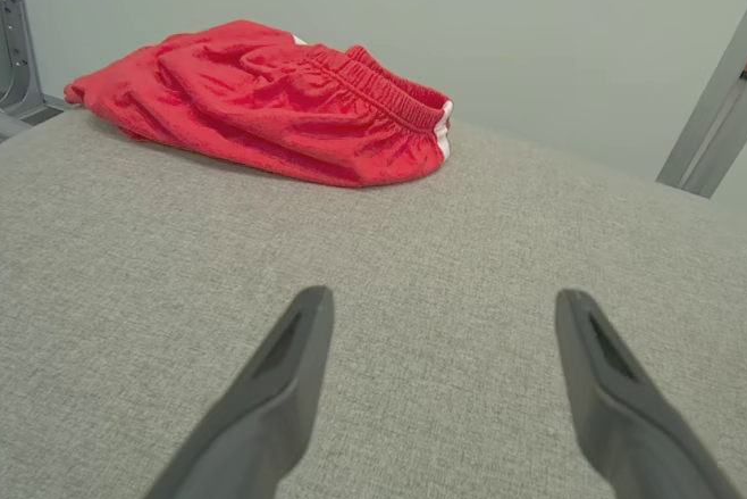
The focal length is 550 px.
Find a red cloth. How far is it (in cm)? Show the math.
Location: (277, 105)
Opposite edges: (115, 63), (445, 140)
Apparent size = √((445 - 115)² + (140 - 63)²) = 339 px
Actual size ≈ 22.1 cm
Distance from the camera = focal length × actual size / apparent size = 550 × 22.1 / 339 = 35.9 cm
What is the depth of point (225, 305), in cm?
24.2
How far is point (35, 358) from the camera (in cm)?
20.7
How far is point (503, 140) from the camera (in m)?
0.44
